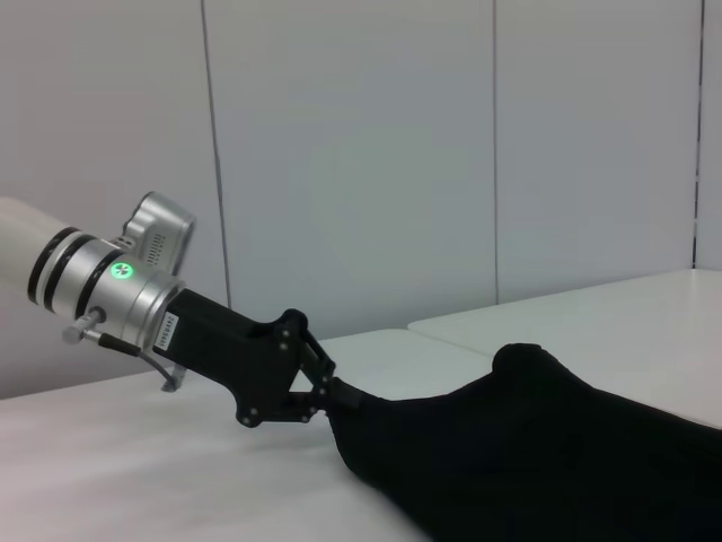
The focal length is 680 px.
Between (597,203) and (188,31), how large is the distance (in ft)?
2.155

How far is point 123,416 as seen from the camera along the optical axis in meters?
0.587

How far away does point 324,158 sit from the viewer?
0.870 m

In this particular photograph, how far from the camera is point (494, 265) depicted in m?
1.010

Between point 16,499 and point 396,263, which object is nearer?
point 16,499

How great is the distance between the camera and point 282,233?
2.820ft

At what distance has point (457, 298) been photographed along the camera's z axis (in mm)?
991

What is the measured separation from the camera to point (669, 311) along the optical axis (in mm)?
876

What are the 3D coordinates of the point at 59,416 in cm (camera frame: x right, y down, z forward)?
(-26.5, 12.3, 59.1)

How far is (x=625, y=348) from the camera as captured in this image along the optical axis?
71.8 cm

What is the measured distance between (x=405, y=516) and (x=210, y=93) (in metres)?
0.560

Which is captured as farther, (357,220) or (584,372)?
(357,220)

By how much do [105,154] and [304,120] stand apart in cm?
23.7

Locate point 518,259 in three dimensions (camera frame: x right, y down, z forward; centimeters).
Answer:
(22.6, -2.0, 102.9)

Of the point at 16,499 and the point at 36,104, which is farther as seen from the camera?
the point at 36,104

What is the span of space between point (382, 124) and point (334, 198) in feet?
0.385

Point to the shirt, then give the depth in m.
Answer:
(542, 452), 0.452 m

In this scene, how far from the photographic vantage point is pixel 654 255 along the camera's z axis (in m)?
1.145
